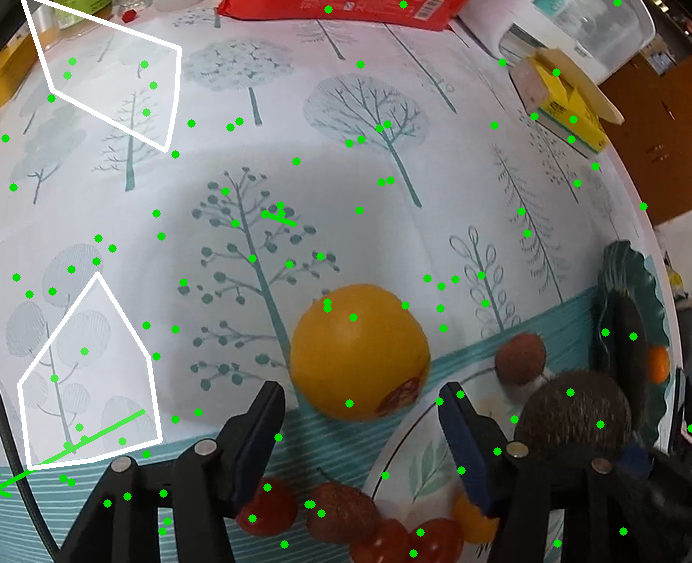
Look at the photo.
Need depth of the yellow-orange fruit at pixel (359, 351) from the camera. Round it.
approximately 0.10 m
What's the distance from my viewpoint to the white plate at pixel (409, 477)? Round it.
approximately 0.13 m
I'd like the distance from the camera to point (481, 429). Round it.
approximately 0.08 m
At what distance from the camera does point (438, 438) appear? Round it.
approximately 0.14 m
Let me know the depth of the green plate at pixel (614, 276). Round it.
approximately 0.20 m
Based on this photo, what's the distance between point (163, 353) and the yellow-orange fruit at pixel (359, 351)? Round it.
approximately 0.09 m
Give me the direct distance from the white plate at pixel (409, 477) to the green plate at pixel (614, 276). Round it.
approximately 0.25 m
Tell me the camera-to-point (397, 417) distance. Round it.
approximately 0.14 m
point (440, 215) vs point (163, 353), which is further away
point (440, 215)
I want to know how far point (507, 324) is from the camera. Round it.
approximately 0.17 m
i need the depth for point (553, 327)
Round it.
approximately 0.19 m
